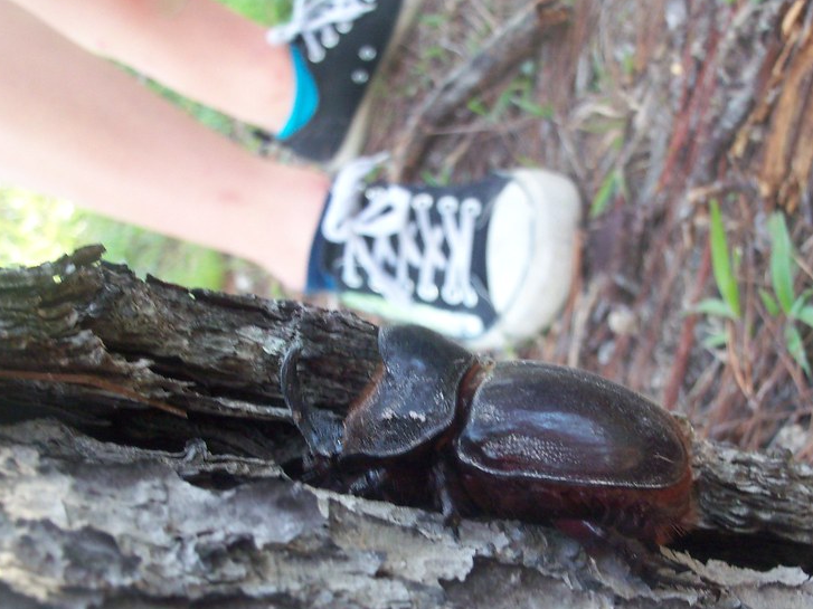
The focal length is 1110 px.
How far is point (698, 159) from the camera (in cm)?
16.5
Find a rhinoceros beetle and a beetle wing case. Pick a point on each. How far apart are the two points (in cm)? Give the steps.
Rhinoceros beetle: pixel (501, 441), depth ~ 11.2 cm
Beetle wing case: pixel (569, 430), depth ~ 10.9 cm
Gap in the image plane ~ 0.7 cm
Depth gap = 11.2 - 10.9 = 0.3 cm
Distance = sqrt(gap in the image plane**2 + depth gap**2) = sqrt(0.7**2 + 0.3**2) = 0.8 cm
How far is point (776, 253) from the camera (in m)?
0.155
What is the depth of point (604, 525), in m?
0.106
